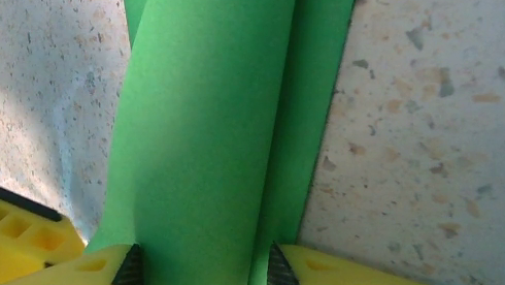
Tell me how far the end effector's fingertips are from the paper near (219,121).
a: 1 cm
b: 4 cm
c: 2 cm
b
